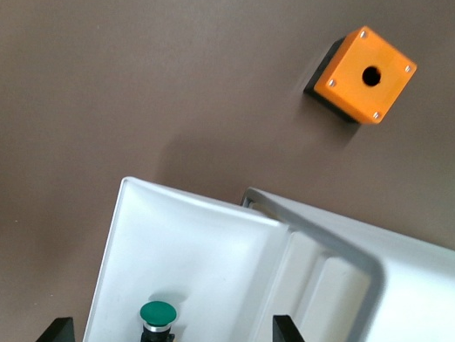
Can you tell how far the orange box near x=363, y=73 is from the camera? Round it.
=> 36 cm
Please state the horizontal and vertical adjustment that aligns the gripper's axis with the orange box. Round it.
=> 19 cm to the right and 17 cm up
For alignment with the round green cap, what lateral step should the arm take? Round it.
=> 3 cm to the left
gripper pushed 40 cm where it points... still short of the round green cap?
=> no
